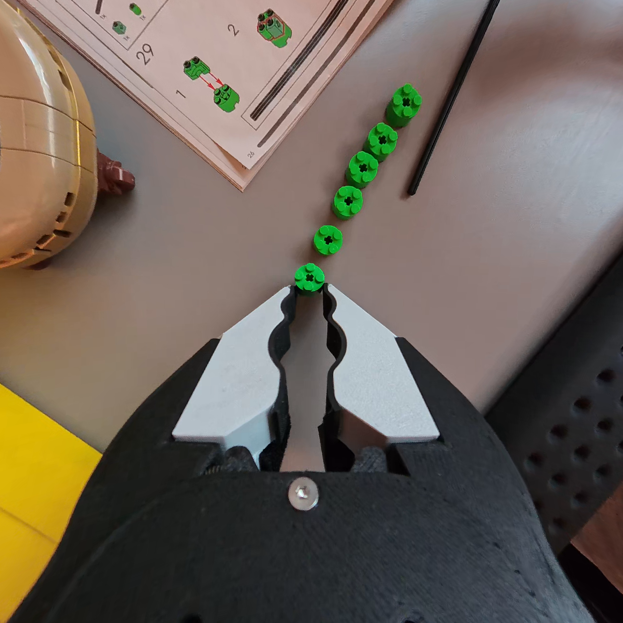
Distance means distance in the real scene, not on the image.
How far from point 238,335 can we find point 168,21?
0.545 ft

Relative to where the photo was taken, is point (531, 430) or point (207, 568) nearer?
point (207, 568)

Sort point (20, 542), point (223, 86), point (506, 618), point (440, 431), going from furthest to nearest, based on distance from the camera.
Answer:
point (223, 86) > point (20, 542) > point (440, 431) > point (506, 618)

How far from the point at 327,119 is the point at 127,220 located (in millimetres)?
124

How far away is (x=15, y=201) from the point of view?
0.090 m

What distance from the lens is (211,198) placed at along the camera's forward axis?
0.145 metres

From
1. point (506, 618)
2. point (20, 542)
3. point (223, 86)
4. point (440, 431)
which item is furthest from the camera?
point (223, 86)

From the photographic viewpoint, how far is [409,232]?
6.22 inches

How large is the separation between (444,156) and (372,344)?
5.24 inches

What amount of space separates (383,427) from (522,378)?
6.19 inches

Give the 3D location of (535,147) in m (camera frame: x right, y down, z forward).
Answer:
(0.136, -0.100, 0.159)

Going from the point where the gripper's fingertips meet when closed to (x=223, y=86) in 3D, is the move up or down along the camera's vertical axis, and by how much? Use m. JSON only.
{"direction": "up", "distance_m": 0.105}

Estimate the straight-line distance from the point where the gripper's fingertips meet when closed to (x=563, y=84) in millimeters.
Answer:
193

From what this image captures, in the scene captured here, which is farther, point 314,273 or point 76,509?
point 314,273

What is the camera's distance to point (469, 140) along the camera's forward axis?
0.507 ft

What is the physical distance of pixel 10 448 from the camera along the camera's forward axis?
0.400 ft

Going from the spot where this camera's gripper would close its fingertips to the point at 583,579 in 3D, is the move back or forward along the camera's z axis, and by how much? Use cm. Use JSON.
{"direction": "forward", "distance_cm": 22.3}

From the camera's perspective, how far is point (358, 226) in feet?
0.508

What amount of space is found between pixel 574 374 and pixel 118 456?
8.84 inches

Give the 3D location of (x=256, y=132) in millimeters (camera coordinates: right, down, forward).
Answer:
(-30, -98, 142)

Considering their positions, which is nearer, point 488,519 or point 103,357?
point 488,519

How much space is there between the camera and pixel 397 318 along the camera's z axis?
0.538 ft

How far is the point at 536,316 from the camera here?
0.565 ft

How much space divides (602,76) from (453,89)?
0.317 ft

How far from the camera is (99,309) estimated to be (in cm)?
14.7

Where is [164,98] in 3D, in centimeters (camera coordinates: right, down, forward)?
(-7.7, -11.1, 13.7)

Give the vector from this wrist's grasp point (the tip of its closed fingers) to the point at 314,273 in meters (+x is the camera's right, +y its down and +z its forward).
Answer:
(0.002, -0.006, -0.013)
